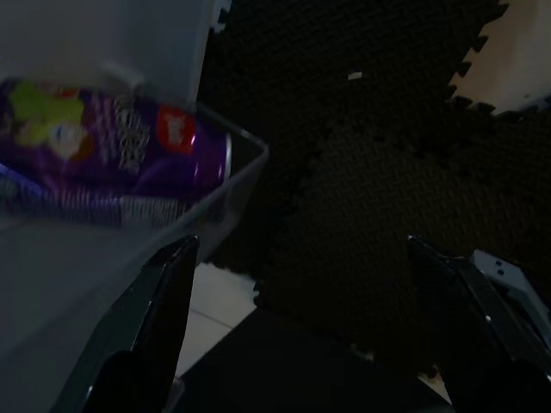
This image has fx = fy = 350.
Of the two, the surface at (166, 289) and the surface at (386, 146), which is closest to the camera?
The surface at (166, 289)
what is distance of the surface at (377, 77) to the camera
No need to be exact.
0.80 m
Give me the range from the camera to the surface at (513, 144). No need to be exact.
0.79 m
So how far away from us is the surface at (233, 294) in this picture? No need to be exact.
0.93 m
